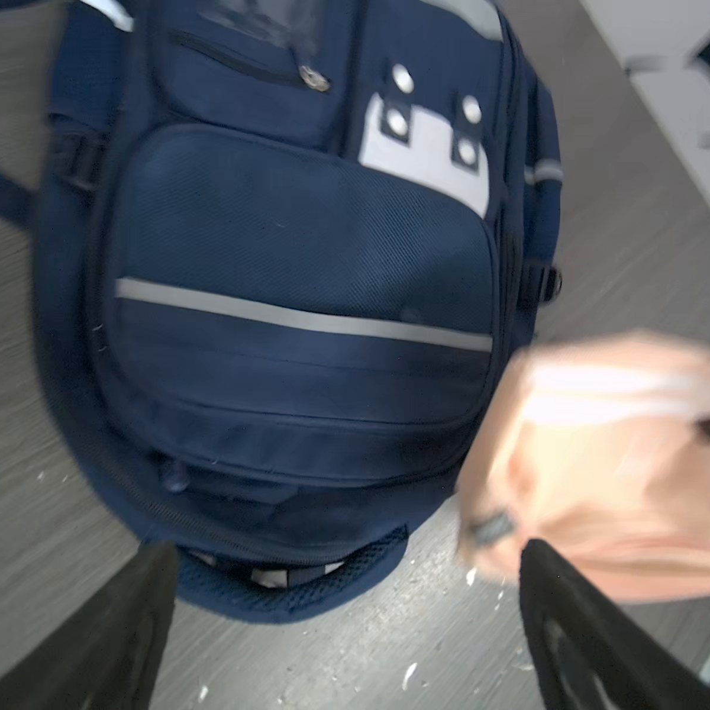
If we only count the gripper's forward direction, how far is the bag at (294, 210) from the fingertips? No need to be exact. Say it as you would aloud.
Eight inches
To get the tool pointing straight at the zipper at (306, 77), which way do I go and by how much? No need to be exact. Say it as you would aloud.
Left: one inch, up: five inches
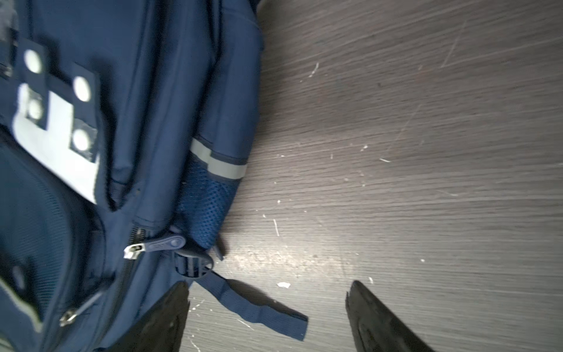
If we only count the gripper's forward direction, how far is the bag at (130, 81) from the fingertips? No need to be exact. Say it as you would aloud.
Three inches
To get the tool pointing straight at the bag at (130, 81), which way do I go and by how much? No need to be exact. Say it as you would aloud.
Left: three inches, up: three inches
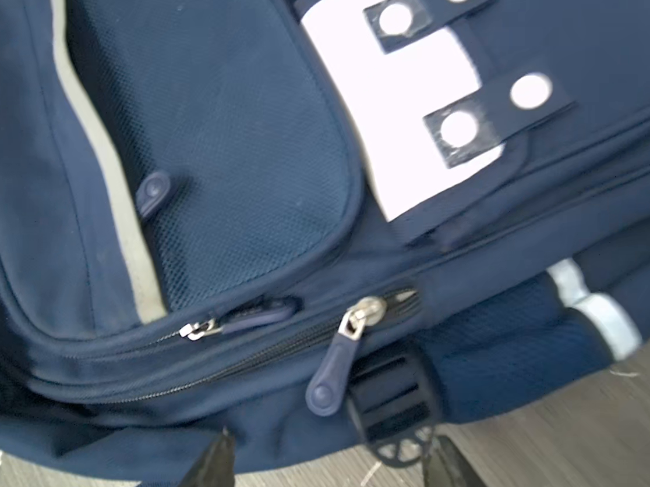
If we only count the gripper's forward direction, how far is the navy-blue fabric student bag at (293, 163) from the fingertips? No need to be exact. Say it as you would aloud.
Four inches
